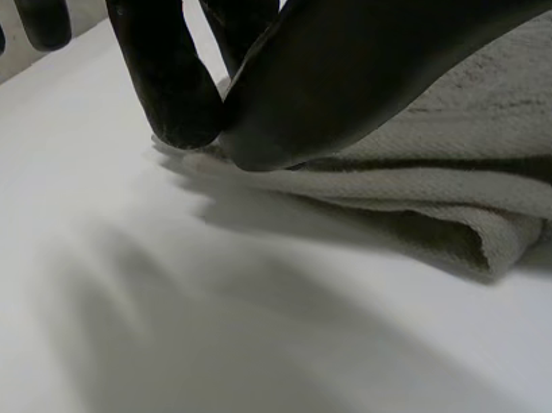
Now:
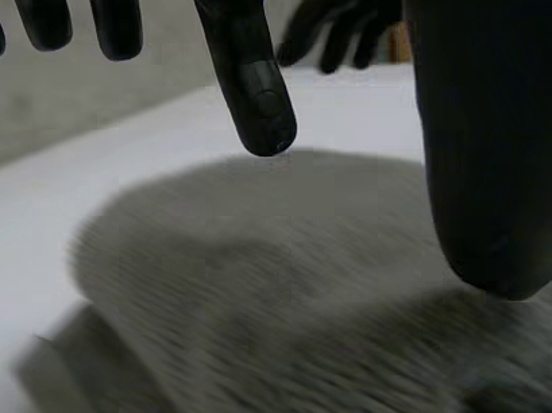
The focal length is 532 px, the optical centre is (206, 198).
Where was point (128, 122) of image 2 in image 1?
out of view
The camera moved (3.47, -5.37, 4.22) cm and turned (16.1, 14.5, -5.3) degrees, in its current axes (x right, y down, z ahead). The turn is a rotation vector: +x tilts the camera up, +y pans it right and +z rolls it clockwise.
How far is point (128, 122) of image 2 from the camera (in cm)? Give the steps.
In image 1: out of view, so can't triangulate
Estimated depth ≈ 80.6 cm
